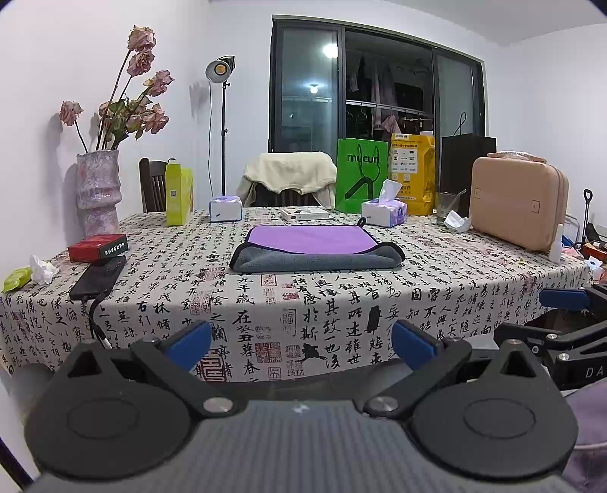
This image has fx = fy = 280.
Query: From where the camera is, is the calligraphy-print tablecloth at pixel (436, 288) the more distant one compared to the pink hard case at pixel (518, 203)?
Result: no
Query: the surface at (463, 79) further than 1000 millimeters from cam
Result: yes
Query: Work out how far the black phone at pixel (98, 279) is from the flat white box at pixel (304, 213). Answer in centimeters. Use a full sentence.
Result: A straight line from the black phone at pixel (98, 279) to the flat white box at pixel (304, 213) would be 60.8 centimeters long.
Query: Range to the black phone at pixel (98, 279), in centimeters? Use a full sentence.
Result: In this image, the depth of the black phone at pixel (98, 279) is roughly 36.8 centimeters.
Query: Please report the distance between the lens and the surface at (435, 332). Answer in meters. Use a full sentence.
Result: Looking through the camera, the surface at (435, 332) is about 0.411 meters away.
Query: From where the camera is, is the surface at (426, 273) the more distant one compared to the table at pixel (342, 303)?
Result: yes
